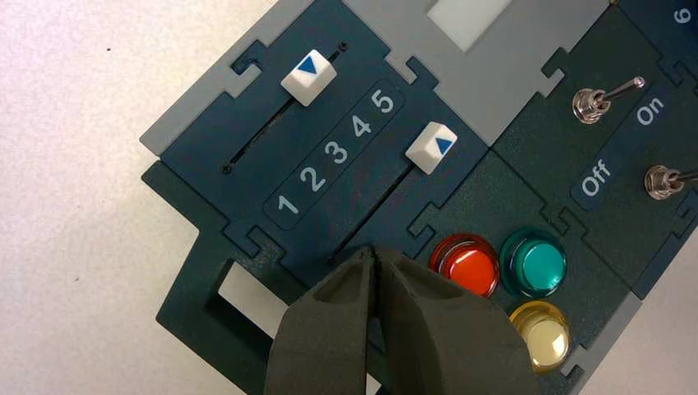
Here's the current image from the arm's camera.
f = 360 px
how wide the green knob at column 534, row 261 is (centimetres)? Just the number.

2.8

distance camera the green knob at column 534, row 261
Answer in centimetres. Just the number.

15.4

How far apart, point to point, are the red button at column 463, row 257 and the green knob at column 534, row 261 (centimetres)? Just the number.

3.3

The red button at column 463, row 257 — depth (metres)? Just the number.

0.149

